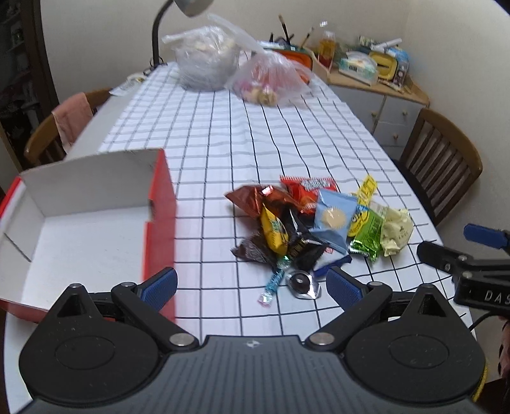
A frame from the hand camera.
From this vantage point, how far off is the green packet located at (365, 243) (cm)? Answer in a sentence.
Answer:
The green packet located at (365, 243) lies at roughly 32 cm from the camera.
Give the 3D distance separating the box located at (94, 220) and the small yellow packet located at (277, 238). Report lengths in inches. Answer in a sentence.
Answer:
The straight-line distance between the box located at (94, 220) and the small yellow packet located at (277, 238) is 12 in.
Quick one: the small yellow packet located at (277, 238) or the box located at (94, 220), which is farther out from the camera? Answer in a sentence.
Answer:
From the camera's viewpoint, the farther of the box located at (94, 220) and the small yellow packet located at (277, 238) is the box.
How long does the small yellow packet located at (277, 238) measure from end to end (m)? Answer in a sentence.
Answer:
Measured along its longest side, the small yellow packet located at (277, 238) is about 0.06 m.
